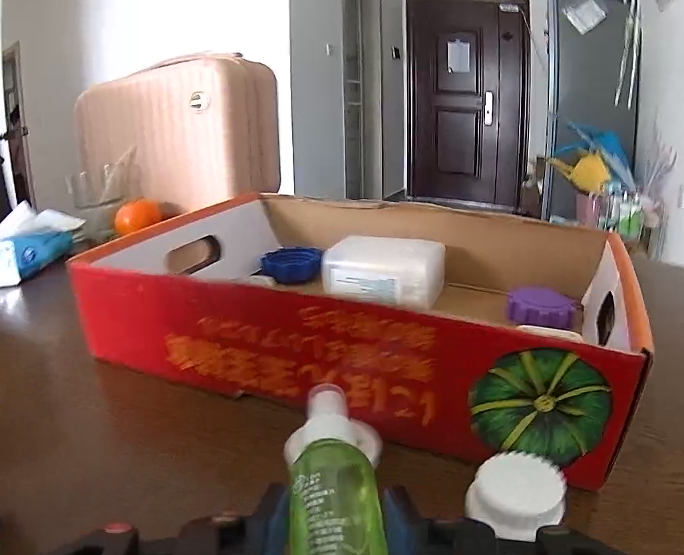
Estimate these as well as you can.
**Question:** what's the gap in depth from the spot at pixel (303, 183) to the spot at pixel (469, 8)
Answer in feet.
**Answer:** 3.4

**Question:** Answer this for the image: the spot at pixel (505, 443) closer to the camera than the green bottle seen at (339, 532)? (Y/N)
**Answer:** N

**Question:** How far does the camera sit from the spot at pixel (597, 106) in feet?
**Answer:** 8.4

